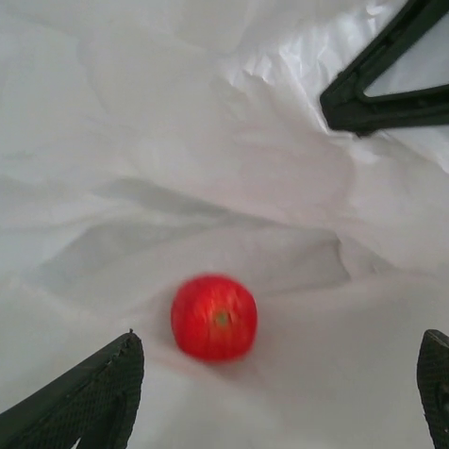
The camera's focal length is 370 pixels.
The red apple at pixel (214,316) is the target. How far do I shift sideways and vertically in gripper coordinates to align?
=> To line the gripper up with the red apple at pixel (214,316) in its own frame, it should move 3.8 centimetres left and 7.7 centimetres down.
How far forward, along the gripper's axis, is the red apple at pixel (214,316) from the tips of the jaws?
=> The red apple at pixel (214,316): 10.1 centimetres.
